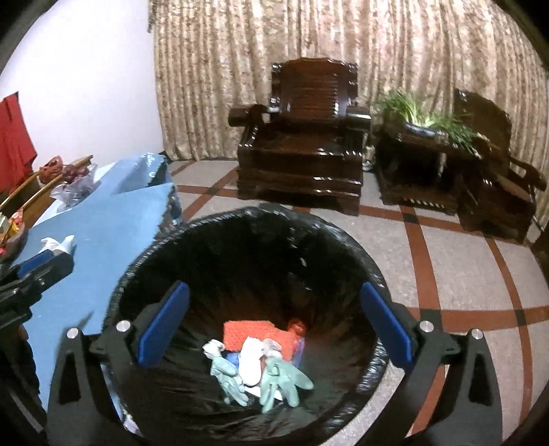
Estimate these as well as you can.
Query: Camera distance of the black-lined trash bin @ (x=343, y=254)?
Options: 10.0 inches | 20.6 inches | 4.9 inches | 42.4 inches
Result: 10.0 inches
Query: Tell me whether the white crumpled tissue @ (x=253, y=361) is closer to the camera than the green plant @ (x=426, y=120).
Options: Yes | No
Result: Yes
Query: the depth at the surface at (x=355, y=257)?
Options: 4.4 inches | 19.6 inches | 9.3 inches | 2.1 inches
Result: 9.3 inches
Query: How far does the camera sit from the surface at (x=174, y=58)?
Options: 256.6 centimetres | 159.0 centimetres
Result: 159.0 centimetres
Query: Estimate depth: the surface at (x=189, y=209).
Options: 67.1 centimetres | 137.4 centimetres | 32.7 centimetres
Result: 137.4 centimetres
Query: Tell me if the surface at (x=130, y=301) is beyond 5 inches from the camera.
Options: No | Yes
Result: Yes
